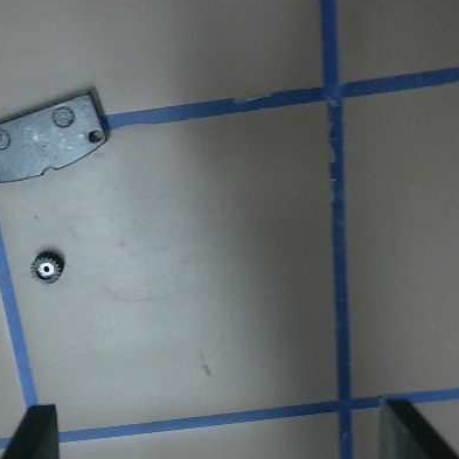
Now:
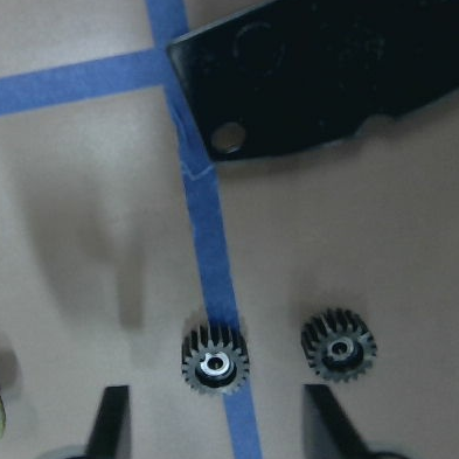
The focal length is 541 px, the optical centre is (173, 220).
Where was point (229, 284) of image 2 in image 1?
[1, 238]
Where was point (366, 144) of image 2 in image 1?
[54, 179]
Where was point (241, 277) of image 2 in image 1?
[6, 235]
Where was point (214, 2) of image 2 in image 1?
out of view
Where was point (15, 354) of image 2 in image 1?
out of view
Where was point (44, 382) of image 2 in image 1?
out of view
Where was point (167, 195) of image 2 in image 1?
out of view
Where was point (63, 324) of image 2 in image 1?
out of view
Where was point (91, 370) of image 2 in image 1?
out of view
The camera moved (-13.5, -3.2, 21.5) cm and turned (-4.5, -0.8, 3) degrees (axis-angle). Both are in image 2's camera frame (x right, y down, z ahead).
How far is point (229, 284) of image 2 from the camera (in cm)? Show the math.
In image 1: (1, 238)
Lens distortion: small
With the camera's turn undone = (1, 238) rotated by (4.5, 0.8, -3) degrees = (9, 204)
Parallax in x = 9 - 229 = -220 px
Pixels from centre = 9 - 173 = -164 px
Depth = (focal length · move right - pixels from centre · move ahead) / parallax = (541 · (-13.5) - (-164) · 21.5) / (-220) = (-7303.5 - (-3526)) / (-220) = -3777.5 / (-220) = 17.2 cm
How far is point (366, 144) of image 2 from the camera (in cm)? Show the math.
In image 1: (54, 179)
Lens distortion: small
With the camera's turn undone = (54, 179) rotated by (4.5, 0.8, -3) degrees = (58, 142)
Parallax in x = 58 - 366 = -308 px
Pixels from centre = 58 - 173 = -115 px
Depth = (focal length · move right - pixels from centre · move ahead) / parallax = (541 · (-13.5) - (-115) · 21.5) / (-308) = (-7303.5 - (-2472.5)) / (-308) = -4831 / (-308) = 15.7 cm
